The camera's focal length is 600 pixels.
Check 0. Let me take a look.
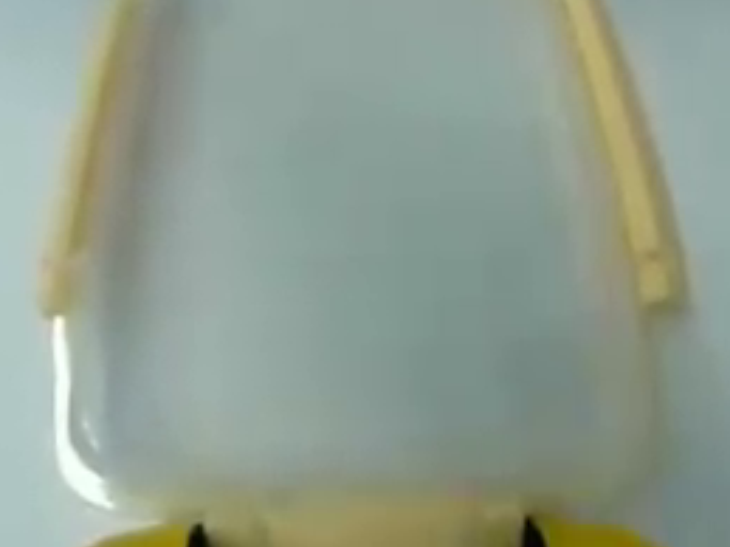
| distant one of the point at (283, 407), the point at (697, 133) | the point at (697, 133) |
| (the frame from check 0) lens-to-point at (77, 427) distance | 13.4 centimeters |
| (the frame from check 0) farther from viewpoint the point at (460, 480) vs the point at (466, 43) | the point at (466, 43) |
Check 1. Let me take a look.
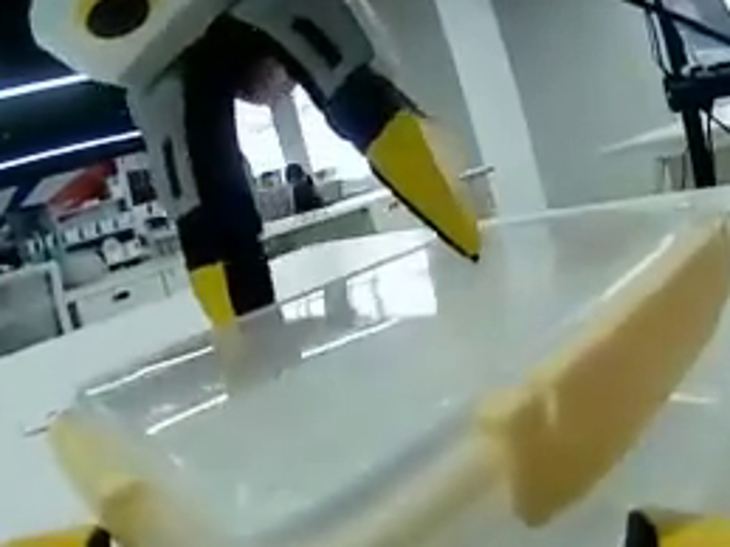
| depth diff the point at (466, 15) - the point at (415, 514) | 429.1 centimeters |
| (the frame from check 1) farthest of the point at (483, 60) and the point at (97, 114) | the point at (97, 114) |
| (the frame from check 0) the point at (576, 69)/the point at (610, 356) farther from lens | the point at (576, 69) |
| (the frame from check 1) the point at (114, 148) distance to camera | 547.3 centimeters |
